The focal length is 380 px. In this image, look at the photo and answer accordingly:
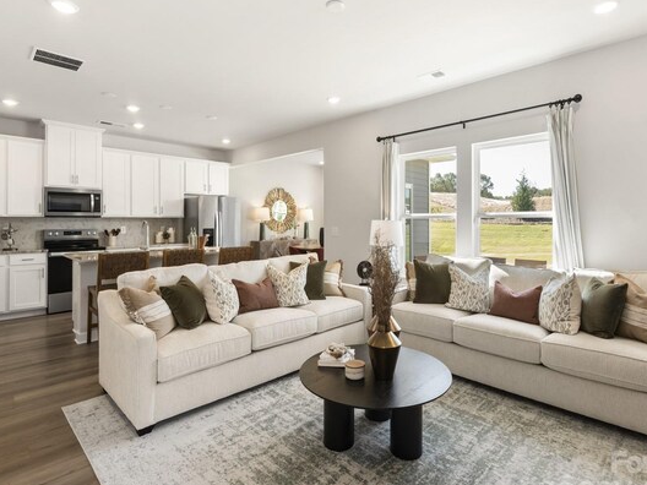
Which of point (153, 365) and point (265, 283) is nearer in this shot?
point (153, 365)

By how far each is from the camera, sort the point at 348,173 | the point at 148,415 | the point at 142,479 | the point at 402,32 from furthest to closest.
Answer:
the point at 348,173 > the point at 402,32 > the point at 148,415 > the point at 142,479

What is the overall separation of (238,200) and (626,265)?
6.39 meters

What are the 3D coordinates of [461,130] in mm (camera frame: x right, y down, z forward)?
(1588, -1290, 4227)

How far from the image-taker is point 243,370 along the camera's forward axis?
299 cm

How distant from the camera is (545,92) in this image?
11.6ft

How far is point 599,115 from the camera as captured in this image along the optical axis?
3206 millimetres

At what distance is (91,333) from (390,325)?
369 cm

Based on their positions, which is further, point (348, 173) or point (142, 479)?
point (348, 173)

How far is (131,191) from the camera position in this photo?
6536 millimetres

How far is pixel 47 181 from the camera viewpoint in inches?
223

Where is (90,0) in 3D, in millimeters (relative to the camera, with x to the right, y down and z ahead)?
(-1583, -1653, 2629)

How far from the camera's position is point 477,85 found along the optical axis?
4.05m

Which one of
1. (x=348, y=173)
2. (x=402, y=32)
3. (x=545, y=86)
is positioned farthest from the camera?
(x=348, y=173)

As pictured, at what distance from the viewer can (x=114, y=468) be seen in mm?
2183

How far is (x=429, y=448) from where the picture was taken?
2254 mm

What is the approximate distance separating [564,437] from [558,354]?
20.3 inches

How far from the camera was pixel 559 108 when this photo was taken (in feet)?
11.1

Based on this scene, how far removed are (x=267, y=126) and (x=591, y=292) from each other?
491 centimetres

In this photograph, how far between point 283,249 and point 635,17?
638cm

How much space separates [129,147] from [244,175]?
2343 mm

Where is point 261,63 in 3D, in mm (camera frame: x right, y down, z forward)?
(-584, -1722, 3616)
